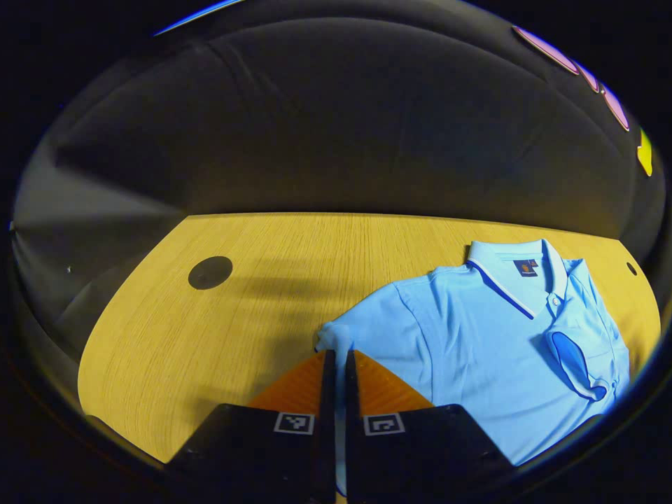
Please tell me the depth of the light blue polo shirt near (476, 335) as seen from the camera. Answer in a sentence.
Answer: The depth is 0.147 m.
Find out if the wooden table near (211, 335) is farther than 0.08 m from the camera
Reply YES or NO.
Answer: YES
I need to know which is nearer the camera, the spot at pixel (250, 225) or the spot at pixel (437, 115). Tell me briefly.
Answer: Going with the spot at pixel (437, 115).
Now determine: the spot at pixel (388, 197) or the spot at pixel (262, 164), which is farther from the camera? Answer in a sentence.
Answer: The spot at pixel (388, 197) is more distant.
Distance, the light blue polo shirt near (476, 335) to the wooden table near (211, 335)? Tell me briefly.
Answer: Somewhere around 0.215 m.
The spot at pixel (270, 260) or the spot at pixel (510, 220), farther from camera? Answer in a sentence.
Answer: The spot at pixel (510, 220) lies farther out.
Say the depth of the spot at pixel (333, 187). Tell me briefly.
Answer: Estimated at 0.238 m.
